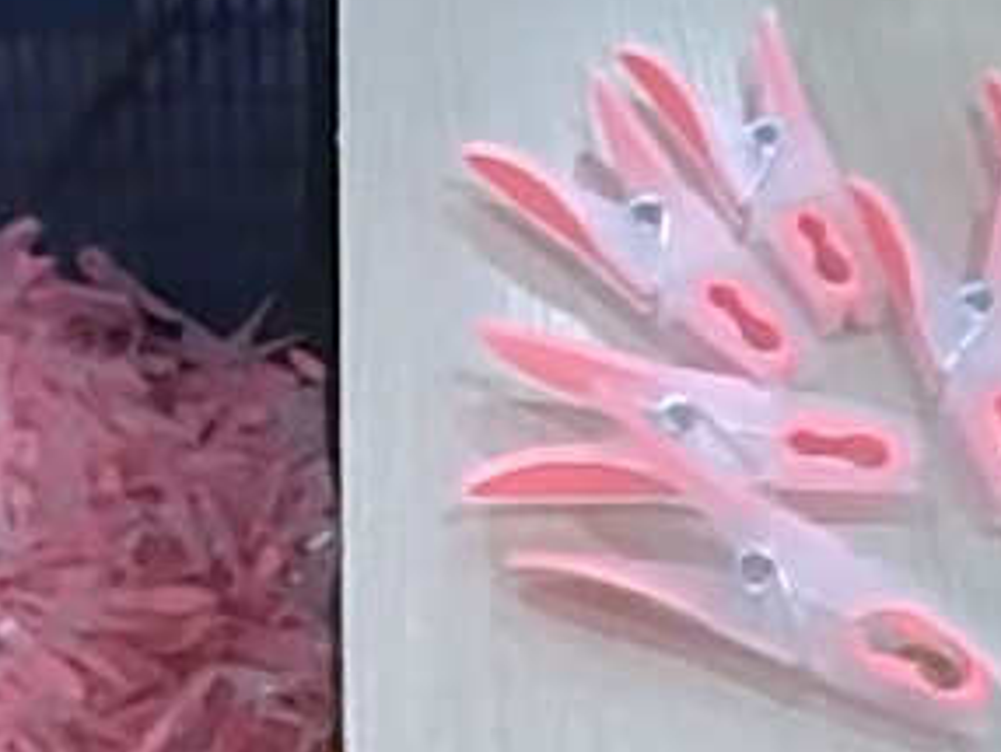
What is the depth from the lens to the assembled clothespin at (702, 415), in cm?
34.5
